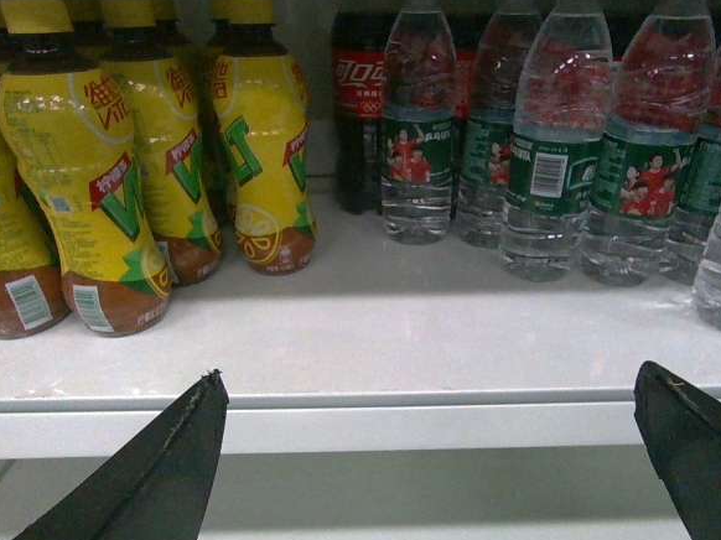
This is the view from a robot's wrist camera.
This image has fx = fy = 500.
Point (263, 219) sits 39 centimeters from the camera.
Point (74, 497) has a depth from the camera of 7 centimeters.
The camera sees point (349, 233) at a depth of 49 centimeters.
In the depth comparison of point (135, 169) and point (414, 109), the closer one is point (135, 169).
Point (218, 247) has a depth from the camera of 41 centimeters.
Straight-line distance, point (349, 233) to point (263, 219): 12 centimeters.
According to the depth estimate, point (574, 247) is 39 centimeters from the camera.
